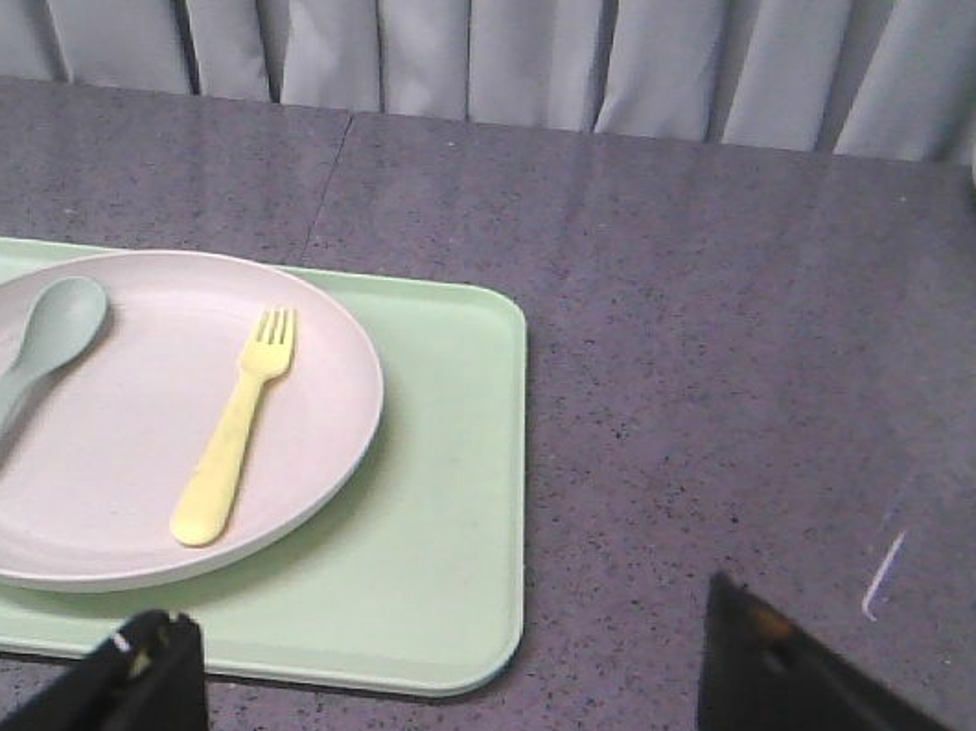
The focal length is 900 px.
### Should the jaws be shifted right to match up with the grey-green spoon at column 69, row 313?
No.

### In the direction the gripper is pointing, how far off is the plate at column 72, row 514? (Unit: metres)
0.252 m.

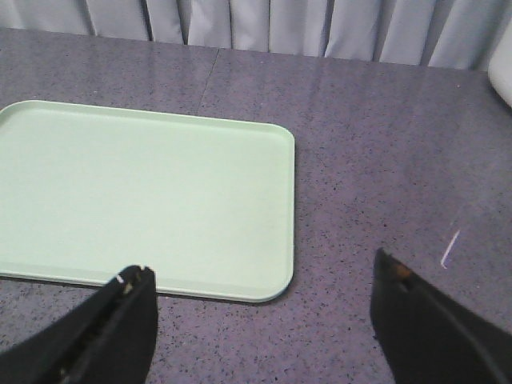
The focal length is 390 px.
### Should the jaws be shifted right to match up with the tray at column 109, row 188?
No.

### In the direction the gripper is pointing, how far off is the tray? (Unit: metres)
0.296 m.

